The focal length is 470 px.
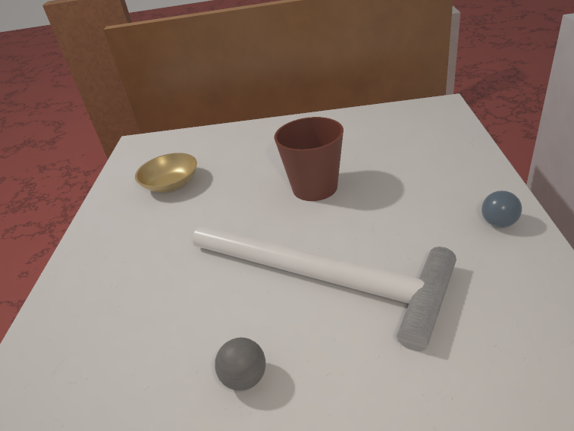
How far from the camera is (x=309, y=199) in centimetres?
59.8

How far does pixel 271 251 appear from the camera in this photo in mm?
496

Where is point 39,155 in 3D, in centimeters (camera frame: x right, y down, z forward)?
(-122.8, -29.9, 230.9)

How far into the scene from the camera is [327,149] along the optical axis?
1.789 ft

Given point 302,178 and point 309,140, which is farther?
point 309,140

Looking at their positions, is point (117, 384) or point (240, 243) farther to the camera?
point (240, 243)

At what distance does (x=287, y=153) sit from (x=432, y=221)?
185 millimetres

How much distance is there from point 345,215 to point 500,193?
0.564ft

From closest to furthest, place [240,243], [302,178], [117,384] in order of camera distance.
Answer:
[117,384] < [240,243] < [302,178]

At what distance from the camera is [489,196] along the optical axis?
19.85 inches

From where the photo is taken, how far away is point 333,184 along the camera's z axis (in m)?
0.591

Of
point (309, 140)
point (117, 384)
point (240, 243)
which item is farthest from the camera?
point (309, 140)

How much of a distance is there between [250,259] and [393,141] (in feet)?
1.012

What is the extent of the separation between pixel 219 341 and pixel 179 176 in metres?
0.316

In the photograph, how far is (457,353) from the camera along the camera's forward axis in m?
0.397

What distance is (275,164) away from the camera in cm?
68.4

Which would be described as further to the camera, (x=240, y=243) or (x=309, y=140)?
(x=309, y=140)

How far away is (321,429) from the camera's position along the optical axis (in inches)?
14.17

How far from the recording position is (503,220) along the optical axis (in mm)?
492

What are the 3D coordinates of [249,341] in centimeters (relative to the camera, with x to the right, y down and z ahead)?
(-3.2, 10.5, 38.9)

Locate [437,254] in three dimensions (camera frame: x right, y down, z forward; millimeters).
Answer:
(146, 38, 456)

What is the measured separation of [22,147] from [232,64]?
199.3 cm

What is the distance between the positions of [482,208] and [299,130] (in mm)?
244
